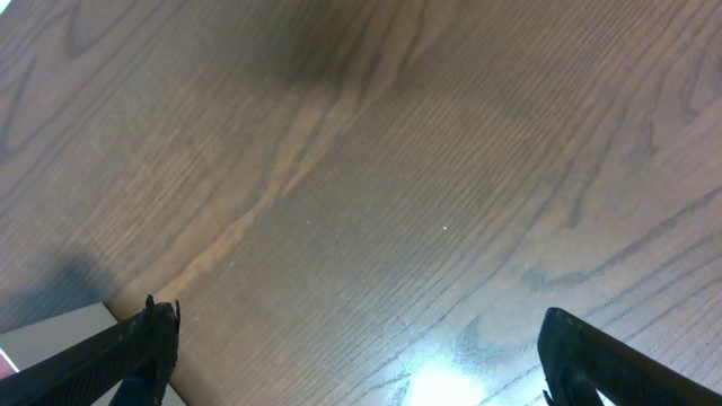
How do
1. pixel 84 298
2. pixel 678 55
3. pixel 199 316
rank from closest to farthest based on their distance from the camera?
pixel 678 55, pixel 199 316, pixel 84 298

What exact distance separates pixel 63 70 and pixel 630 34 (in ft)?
1.642

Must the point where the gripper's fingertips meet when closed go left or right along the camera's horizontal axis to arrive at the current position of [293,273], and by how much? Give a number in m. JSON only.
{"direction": "left", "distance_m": 0.055}

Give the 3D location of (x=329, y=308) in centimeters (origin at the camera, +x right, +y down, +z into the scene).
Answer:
(-2.3, 9.1, 31.0)

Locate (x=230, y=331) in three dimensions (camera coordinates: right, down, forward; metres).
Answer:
(-0.113, 0.116, 0.326)

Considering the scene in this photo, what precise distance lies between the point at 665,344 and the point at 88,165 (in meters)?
0.514

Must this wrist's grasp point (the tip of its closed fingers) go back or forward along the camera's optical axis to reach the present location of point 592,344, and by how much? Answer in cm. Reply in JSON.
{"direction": "back", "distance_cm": 2.0}

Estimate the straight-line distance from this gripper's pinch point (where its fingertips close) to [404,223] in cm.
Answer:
20.8

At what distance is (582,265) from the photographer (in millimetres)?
275

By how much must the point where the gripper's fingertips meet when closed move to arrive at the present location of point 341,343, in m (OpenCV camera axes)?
(-0.014, 0.085, 0.213)

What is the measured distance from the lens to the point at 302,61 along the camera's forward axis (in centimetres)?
31.3

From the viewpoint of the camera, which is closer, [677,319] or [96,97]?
[677,319]

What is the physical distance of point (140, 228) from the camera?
342mm

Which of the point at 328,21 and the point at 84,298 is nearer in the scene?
the point at 328,21

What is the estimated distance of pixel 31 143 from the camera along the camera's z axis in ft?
1.196

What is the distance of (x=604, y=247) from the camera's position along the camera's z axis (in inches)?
10.72

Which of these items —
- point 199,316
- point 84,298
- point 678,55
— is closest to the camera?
point 678,55

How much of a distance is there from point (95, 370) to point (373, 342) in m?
0.259

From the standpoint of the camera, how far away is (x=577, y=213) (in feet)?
0.904

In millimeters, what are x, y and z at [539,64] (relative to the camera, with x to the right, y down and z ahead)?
(140, -105, 280)

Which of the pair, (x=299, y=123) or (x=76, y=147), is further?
(x=76, y=147)

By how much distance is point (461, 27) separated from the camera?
290 millimetres

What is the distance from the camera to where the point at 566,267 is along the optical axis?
0.277 metres

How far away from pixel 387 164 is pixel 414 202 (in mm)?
38

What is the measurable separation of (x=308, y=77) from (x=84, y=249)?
0.275 metres

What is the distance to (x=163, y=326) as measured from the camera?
89mm

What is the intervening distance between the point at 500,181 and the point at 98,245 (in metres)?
0.372
